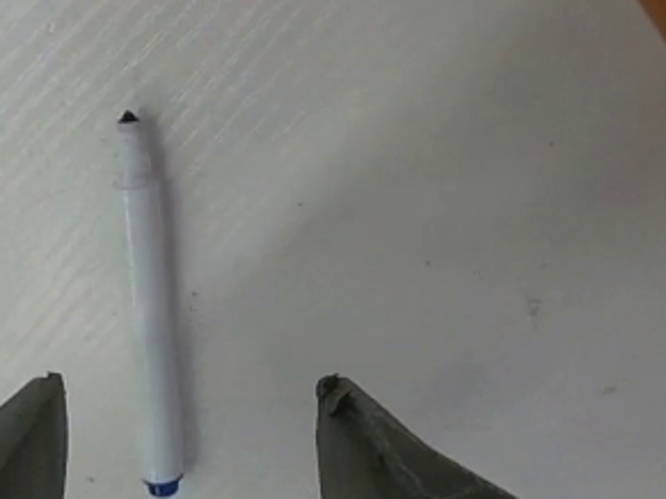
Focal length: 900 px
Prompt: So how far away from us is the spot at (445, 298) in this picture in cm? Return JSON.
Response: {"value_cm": 18.5}

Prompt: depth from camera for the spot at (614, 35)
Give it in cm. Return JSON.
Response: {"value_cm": 16.9}

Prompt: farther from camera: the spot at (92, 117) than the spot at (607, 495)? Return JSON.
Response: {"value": false}

